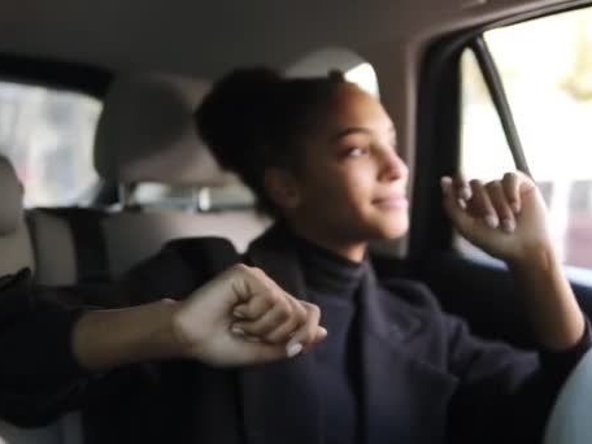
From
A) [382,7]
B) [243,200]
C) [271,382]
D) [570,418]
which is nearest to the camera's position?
[570,418]

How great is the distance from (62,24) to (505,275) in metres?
1.09

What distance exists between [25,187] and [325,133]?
1.98 feet

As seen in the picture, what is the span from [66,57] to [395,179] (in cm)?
114

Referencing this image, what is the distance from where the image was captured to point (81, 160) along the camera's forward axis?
211cm

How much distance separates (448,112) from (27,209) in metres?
0.89

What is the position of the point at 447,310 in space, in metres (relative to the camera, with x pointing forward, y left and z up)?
(1.75, -0.31, -0.18)

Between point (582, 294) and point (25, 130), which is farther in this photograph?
point (25, 130)

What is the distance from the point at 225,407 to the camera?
119 centimetres

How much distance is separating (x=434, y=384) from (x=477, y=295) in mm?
389

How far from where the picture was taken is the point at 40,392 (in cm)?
103

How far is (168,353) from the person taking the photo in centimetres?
95

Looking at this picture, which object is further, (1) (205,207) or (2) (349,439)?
(1) (205,207)

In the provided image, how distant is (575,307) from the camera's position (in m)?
1.16

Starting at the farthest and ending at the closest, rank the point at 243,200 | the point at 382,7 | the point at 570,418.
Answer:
the point at 243,200 → the point at 382,7 → the point at 570,418

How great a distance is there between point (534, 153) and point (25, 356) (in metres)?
0.86

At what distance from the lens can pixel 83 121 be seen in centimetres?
220

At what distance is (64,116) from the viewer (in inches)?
87.0

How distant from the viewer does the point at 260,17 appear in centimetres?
172

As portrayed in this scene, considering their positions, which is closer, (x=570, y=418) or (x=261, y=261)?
(x=570, y=418)

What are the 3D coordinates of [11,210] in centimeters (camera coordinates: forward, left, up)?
(143, 48, 2)

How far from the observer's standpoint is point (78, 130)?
218 centimetres

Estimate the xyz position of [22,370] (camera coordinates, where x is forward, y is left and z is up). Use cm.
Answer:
(103, 33, -18)
